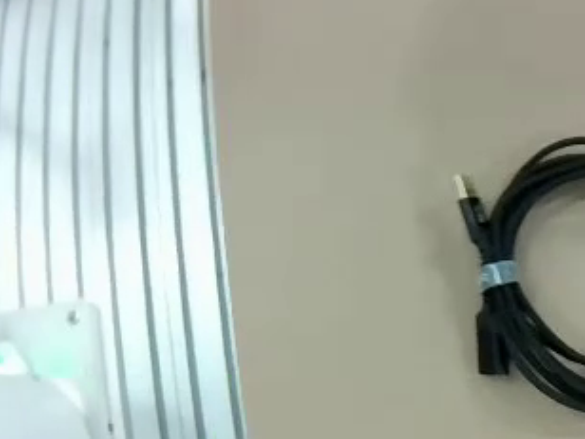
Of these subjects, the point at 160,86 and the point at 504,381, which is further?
the point at 160,86

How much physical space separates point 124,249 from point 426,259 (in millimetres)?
283

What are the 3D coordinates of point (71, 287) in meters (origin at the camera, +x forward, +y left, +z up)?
(0.545, 0.184, -0.052)

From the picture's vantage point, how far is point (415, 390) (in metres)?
0.333

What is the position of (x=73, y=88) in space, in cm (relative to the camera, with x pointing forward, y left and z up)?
(59.3, 19.9, 12.0)

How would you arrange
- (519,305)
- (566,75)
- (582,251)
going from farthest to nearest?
(566,75) > (582,251) > (519,305)

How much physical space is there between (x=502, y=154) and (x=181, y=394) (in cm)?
30.0

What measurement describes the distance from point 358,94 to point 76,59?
0.333m

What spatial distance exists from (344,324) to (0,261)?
0.360 meters

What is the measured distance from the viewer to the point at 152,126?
565 mm

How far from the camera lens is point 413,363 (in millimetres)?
336

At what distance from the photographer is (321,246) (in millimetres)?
360

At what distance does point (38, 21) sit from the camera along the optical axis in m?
0.623

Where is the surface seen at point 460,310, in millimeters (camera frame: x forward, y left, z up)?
(337, -85, -46)

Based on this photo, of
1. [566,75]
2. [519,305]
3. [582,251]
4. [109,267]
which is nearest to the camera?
[519,305]

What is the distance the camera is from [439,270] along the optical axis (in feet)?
1.130

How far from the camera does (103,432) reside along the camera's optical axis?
50.4 cm

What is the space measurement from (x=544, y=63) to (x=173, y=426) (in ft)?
1.196

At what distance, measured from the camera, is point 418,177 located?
0.358 meters

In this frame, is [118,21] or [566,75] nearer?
[566,75]

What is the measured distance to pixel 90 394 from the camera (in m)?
0.510

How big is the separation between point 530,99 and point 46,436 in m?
0.391

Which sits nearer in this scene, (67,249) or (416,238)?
(416,238)
